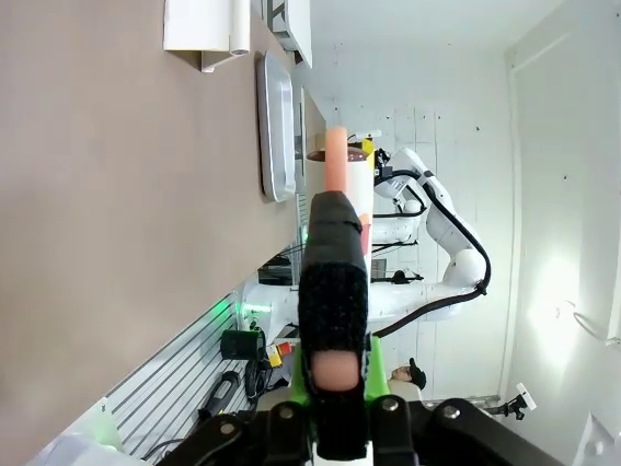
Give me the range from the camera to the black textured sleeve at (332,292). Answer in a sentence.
Its depth is about 10.0cm.

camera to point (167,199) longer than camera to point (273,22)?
No

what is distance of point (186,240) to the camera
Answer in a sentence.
I'd estimate 50.6cm.

